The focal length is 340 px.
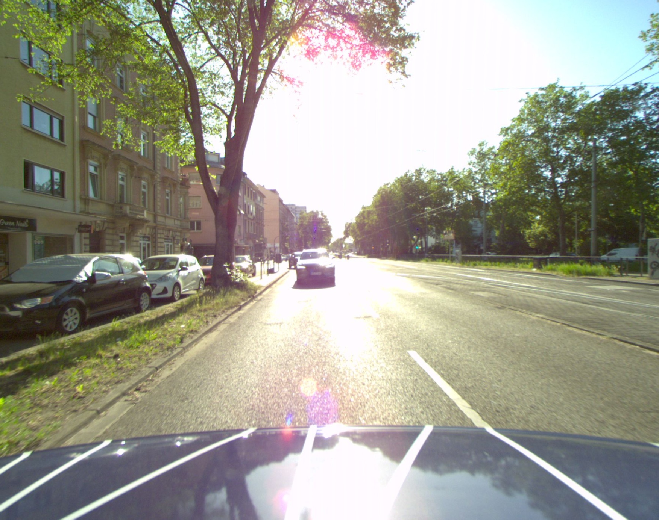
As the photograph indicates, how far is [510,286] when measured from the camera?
1322cm

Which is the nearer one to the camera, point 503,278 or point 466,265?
point 503,278

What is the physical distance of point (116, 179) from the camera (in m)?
20.4

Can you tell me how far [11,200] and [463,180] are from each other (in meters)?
52.1

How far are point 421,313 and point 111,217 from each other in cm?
1927

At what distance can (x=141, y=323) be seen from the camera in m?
7.62

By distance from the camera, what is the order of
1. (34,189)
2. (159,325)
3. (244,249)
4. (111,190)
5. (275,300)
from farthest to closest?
(244,249) > (111,190) > (34,189) > (275,300) > (159,325)

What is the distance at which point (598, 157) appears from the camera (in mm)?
27769

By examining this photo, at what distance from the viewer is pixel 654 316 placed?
7.56 metres

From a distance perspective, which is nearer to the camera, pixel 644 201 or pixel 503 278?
pixel 503 278

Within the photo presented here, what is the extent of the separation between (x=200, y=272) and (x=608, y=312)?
40.3 feet

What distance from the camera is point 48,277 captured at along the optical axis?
6383 millimetres

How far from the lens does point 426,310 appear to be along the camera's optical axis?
28.3 feet

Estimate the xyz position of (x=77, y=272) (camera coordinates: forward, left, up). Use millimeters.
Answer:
(6570, 5032, -246)

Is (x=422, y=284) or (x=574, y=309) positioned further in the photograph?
(x=422, y=284)

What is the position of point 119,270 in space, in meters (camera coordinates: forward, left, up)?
(7.84, 4.98, -0.25)

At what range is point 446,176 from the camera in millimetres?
63935

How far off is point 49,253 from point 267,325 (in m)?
16.1

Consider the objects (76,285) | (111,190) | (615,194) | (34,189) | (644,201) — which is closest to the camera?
(76,285)

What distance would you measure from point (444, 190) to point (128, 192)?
195 feet

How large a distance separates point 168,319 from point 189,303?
86.4 inches

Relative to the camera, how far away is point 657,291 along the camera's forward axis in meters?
11.8

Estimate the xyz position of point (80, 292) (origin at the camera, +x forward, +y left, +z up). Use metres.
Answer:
(6.41, 4.86, -0.62)
